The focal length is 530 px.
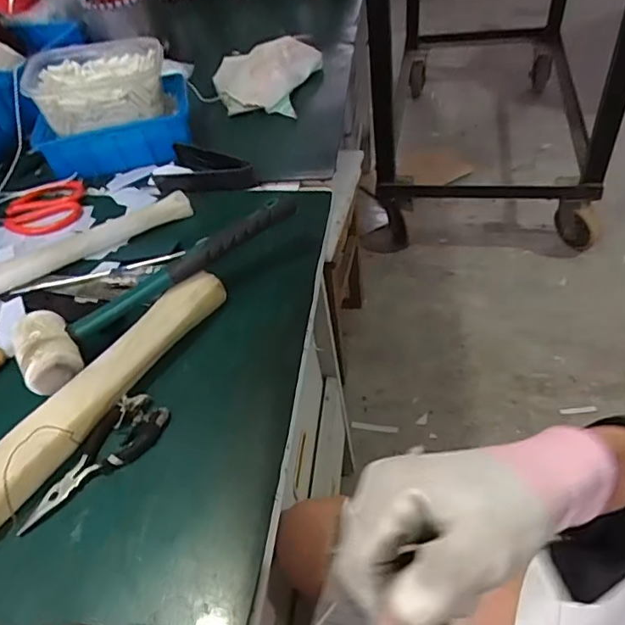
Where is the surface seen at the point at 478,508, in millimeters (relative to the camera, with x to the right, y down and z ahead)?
(68, 80, 217)

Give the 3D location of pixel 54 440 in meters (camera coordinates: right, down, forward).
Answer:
(-0.193, 0.096, 0.396)

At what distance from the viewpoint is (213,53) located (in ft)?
2.574

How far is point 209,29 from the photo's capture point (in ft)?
3.101

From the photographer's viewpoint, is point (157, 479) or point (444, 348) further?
point (444, 348)

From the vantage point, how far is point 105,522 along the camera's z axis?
0.382m

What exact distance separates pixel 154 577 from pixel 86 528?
6.3 cm

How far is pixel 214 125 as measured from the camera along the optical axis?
765 millimetres

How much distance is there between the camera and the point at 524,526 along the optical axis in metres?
0.217

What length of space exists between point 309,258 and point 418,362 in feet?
2.823

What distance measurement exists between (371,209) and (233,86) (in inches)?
40.59

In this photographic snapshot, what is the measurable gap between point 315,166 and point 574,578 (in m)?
0.606

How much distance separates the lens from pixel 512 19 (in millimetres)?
2280

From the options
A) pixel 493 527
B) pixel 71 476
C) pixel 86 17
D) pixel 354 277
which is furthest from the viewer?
pixel 354 277

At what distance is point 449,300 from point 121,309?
117.9 centimetres

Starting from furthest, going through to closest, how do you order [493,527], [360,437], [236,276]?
[360,437], [236,276], [493,527]

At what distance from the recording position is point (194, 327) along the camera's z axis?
48.9 centimetres

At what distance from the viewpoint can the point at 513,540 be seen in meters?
0.210

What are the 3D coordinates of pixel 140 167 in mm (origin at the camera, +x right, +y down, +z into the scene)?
(-218, -183, 670)

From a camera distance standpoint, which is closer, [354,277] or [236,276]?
[236,276]

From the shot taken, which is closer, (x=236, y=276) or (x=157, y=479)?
(x=157, y=479)

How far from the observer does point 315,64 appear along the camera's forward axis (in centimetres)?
79.6

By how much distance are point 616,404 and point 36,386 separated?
1244mm
